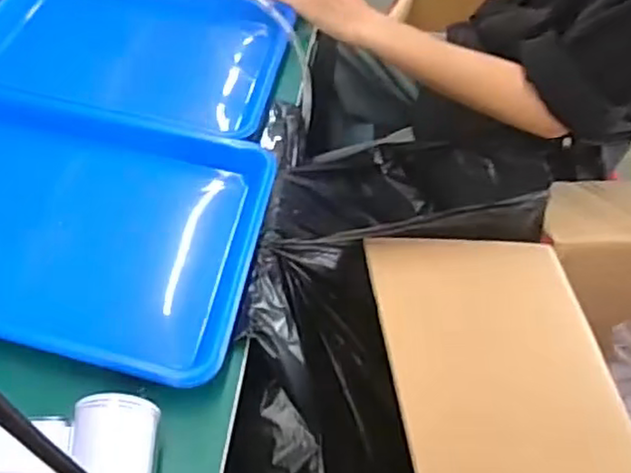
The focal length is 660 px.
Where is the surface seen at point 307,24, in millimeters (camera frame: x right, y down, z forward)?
(-13, -255, 788)

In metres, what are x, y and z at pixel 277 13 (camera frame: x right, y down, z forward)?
(-0.046, -0.259, 0.754)

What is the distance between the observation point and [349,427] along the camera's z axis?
651mm

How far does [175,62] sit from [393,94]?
0.504 m

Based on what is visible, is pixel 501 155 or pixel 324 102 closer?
pixel 501 155

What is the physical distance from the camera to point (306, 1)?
0.773 metres

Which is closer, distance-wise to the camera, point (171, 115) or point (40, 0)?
point (40, 0)

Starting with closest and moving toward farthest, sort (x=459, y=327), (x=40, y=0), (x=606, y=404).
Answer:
1. (x=606, y=404)
2. (x=459, y=327)
3. (x=40, y=0)

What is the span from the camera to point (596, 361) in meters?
0.602

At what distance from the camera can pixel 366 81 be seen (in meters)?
1.260

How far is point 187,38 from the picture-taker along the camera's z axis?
2.855ft

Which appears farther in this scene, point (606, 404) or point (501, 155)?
point (501, 155)

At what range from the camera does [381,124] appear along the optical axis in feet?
4.271

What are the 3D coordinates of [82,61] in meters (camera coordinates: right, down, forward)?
(-0.300, -0.227, 0.796)

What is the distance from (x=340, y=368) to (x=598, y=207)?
358mm

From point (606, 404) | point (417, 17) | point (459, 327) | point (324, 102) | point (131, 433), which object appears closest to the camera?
point (131, 433)

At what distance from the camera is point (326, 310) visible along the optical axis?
2.113ft

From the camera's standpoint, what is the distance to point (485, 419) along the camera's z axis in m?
0.625

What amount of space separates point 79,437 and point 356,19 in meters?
0.571

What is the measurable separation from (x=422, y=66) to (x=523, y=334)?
319mm

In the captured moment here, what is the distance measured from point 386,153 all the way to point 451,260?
218 mm

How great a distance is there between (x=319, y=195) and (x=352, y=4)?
0.806 ft

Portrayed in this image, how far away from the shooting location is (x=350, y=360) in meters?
0.665
